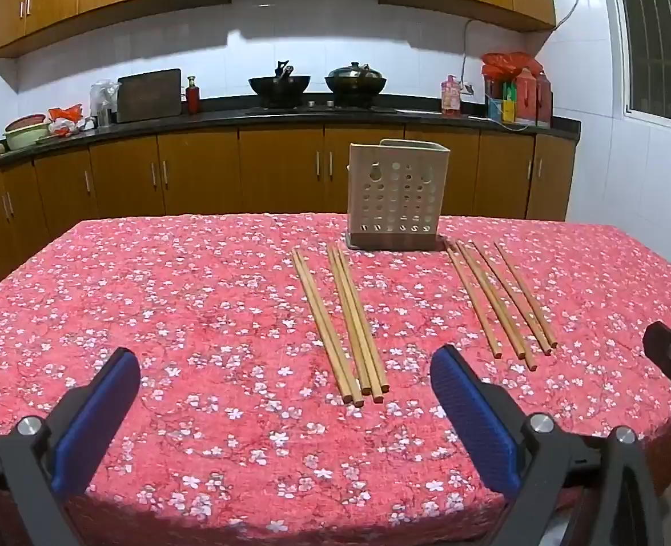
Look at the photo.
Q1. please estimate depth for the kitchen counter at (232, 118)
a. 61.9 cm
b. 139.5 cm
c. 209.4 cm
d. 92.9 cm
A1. b

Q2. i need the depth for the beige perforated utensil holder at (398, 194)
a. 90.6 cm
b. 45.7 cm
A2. b

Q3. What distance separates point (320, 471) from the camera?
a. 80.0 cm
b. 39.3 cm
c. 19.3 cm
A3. c

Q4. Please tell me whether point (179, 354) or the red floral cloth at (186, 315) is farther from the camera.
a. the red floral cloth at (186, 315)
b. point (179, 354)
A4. a

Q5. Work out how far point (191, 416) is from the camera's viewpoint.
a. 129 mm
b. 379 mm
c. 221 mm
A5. c

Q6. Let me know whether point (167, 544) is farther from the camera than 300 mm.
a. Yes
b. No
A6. b

